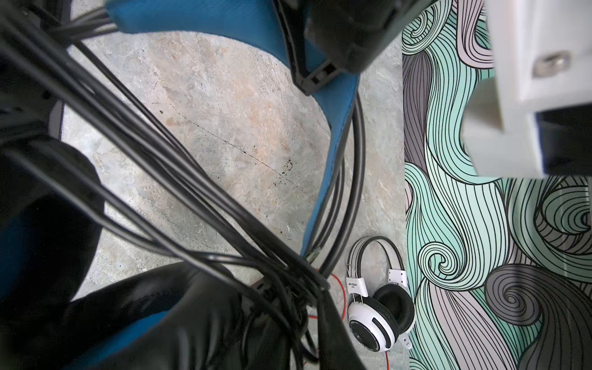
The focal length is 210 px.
Q: To center the white-and-black headphones at (x=375, y=307) on the gripper's axis, what sideways and vertical motion is required? No need to be exact.
A: 142 millimetres right; 305 millimetres down
Q: Compute the distance along the gripper's forward axis from the finger tips to the white-and-black headphones at (x=375, y=307). No need to be exact.
A: 199 millimetres
